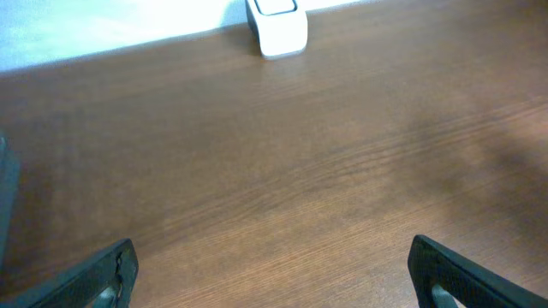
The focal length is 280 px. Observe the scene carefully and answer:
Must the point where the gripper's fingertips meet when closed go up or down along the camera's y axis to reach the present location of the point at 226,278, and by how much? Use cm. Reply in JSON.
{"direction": "down", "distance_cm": 9.2}

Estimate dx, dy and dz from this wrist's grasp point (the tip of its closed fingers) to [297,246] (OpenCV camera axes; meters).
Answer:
(0.025, 0.066, 0.207)

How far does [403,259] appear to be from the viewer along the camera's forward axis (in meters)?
0.295

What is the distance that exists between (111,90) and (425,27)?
627mm

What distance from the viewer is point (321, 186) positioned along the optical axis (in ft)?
1.142

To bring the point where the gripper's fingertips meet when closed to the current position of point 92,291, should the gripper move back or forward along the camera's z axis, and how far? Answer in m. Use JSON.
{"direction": "back", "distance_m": 0.020}

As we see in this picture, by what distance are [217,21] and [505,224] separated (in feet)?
1.931

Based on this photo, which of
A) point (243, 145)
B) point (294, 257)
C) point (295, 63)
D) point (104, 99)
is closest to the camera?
point (294, 257)

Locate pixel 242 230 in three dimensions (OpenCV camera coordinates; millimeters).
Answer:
(-37, 85, 313)

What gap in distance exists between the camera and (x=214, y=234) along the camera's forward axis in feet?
1.016

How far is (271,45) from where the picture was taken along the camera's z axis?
494 millimetres

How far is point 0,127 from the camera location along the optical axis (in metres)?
0.404

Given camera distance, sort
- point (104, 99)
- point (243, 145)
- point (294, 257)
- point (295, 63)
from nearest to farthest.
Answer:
1. point (294, 257)
2. point (243, 145)
3. point (104, 99)
4. point (295, 63)

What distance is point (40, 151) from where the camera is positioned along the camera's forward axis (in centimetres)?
37.8

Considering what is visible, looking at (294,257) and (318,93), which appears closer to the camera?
(294,257)

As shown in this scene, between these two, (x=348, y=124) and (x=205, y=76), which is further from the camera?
(x=205, y=76)

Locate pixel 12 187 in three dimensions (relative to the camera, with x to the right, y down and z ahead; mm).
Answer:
(-326, 41, 341)

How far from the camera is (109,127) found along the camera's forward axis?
15.96 inches

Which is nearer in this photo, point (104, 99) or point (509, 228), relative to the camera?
point (509, 228)

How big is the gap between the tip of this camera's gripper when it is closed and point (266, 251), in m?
0.216

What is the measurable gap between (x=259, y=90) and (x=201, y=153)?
0.497 ft

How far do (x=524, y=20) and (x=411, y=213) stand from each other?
61.0 centimetres

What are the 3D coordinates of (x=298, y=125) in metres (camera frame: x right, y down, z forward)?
(0.034, -0.044, 0.411)

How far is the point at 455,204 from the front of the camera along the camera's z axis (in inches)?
13.23

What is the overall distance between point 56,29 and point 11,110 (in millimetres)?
169

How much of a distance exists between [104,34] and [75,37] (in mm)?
47

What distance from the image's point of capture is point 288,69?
49.2 cm
